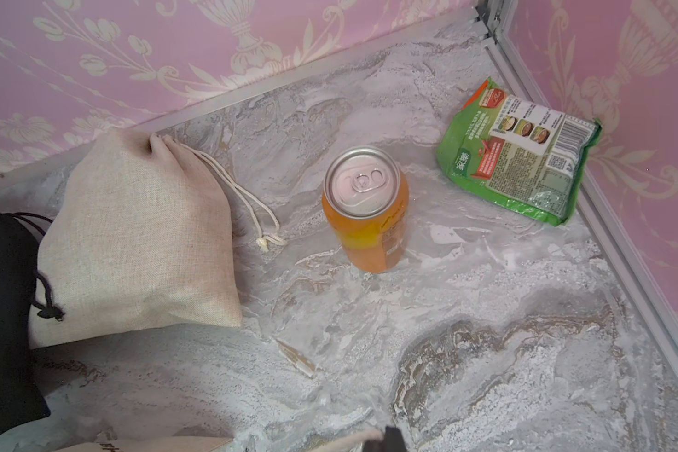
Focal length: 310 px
Check whether the beige pouch seen at x=135, y=250 measures more than 0.12 m from side to side. Reply YES or NO.

YES

For the green packet seen at x=512, y=150, is its width over 0.25 m? Reply YES or NO.

NO

Who's closer to the camera, the beige pouch seen at x=135, y=250 or the taut drawstring seen at x=267, y=238?

beige pouch

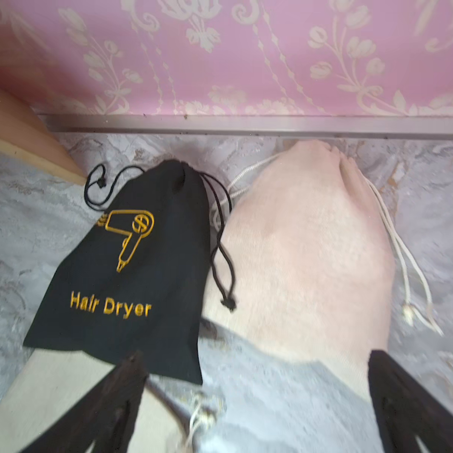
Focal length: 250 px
Check whether the larger beige bag seen at x=306, y=242 measures more than 0.3 m from side to side. Reply YES or NO.

NO

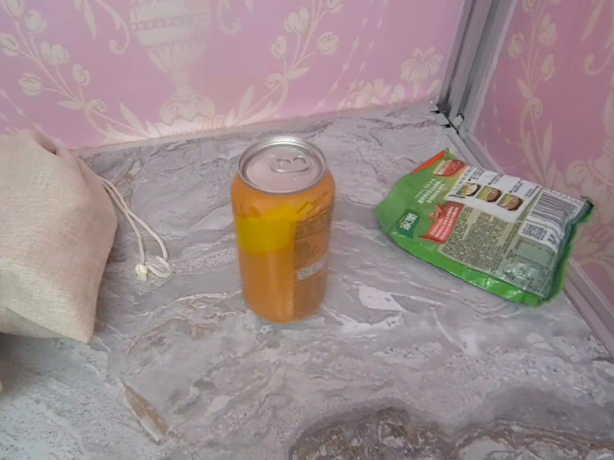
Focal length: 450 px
Check whether the orange can seen at x=282, y=188 measures more than 0.1 m from side to side. Reply YES or NO.

NO

